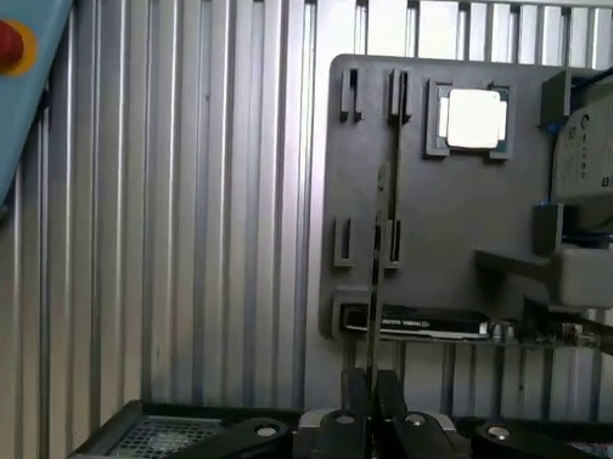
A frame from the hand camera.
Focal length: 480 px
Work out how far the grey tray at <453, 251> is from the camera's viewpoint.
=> 14.2 in
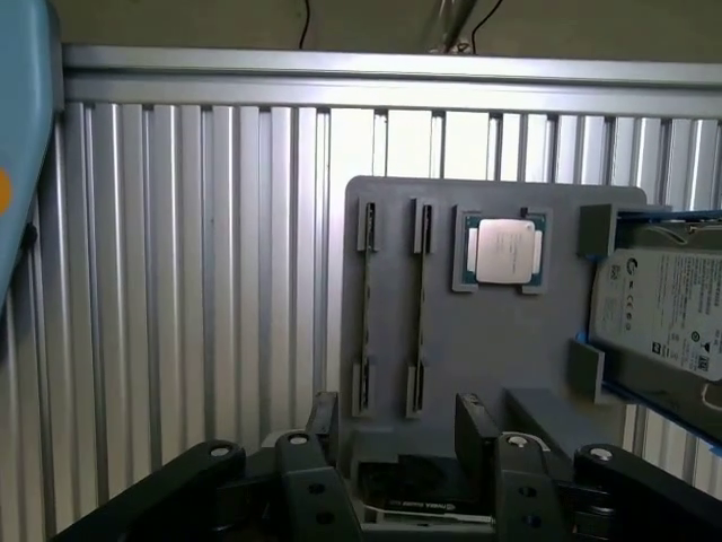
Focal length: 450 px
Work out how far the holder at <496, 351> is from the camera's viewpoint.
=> 12.3 in
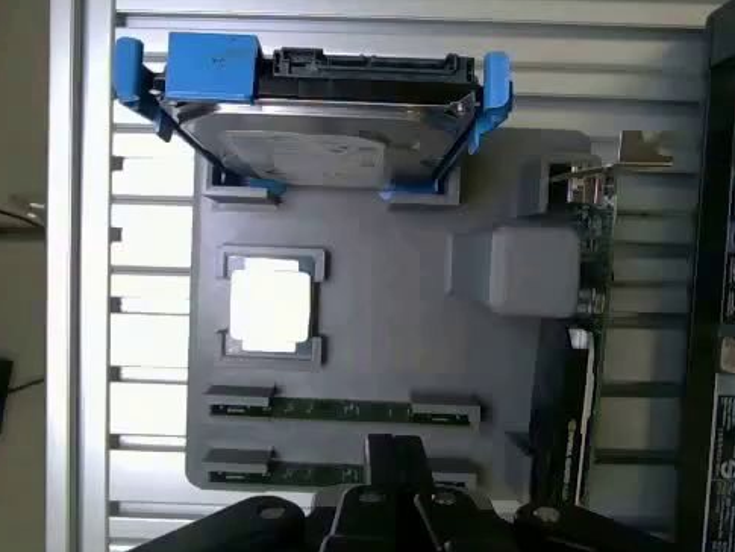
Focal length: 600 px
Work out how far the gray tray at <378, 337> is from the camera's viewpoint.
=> 13.0 in
